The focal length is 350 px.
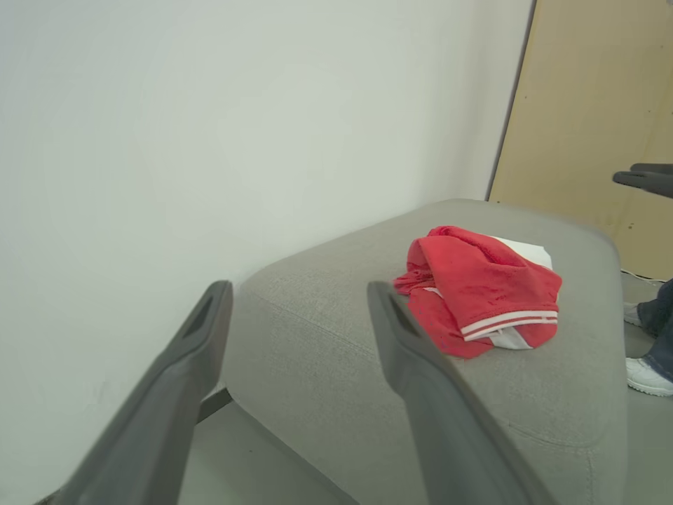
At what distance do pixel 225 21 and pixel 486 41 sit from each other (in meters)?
1.098

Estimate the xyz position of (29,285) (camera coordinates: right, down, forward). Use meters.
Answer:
(-0.362, 0.039, 0.369)

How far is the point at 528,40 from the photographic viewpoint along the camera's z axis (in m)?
1.586

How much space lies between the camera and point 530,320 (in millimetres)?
389

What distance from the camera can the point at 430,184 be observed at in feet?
3.928

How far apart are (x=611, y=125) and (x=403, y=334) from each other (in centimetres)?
191.5

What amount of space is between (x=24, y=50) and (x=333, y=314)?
45.0cm

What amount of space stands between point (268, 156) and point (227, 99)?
12.1 centimetres

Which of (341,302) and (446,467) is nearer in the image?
(446,467)

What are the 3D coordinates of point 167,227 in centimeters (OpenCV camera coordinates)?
(-24.8, -3.6, 48.6)

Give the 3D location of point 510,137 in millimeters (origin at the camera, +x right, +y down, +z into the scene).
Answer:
(844, -563, 1725)

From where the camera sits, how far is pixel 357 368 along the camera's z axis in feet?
1.388

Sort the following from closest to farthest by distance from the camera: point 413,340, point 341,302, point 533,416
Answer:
point 413,340, point 533,416, point 341,302

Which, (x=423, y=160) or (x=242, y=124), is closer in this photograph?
(x=242, y=124)

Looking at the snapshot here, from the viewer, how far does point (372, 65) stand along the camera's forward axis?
734mm

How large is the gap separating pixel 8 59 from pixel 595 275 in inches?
36.01

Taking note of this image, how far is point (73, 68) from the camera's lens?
0.334 meters

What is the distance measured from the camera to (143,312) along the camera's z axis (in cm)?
50.0

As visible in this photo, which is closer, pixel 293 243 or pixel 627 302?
pixel 293 243

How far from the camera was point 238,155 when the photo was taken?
54.1 cm

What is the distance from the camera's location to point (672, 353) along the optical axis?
0.853 metres

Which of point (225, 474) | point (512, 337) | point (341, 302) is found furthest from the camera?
point (225, 474)

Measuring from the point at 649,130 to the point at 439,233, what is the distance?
5.151 feet
